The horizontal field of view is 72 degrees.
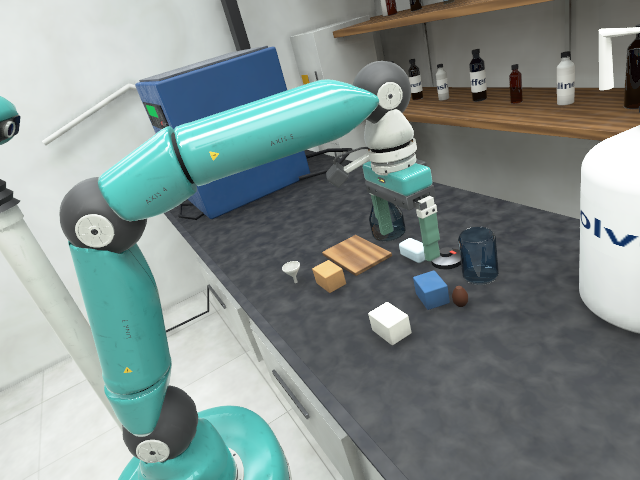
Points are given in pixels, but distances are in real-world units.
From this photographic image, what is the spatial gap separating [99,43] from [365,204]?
187.2 cm

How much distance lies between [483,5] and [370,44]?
4.068 feet

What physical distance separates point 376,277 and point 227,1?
2173mm

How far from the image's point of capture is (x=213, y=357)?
2526mm

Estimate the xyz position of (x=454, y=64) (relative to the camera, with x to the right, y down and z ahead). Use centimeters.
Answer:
(86.8, -113.3, 285.2)

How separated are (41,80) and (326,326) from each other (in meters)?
2.271

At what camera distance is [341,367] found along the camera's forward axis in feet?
3.274

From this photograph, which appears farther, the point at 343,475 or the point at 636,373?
the point at 343,475

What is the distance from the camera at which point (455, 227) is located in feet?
4.643

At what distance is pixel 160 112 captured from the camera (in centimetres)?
189.0

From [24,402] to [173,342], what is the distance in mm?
900

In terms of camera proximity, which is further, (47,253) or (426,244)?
(47,253)

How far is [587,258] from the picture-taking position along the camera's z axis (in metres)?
0.909

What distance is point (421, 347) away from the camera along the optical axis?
0.990m

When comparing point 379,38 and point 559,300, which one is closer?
point 559,300

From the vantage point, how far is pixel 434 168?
347.0 cm

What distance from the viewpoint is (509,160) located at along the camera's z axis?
9.210 ft

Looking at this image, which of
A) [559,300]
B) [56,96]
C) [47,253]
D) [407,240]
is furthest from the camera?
[47,253]

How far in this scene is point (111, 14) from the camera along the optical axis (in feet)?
8.127

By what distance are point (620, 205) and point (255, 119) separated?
66.0 cm

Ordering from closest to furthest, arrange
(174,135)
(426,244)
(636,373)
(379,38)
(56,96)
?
1. (174,135)
2. (426,244)
3. (636,373)
4. (56,96)
5. (379,38)

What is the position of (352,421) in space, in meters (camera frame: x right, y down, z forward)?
(0.063, 0.353, 0.860)

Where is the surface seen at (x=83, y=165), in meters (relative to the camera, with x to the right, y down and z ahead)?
(-1.405, -0.442, 2.624)
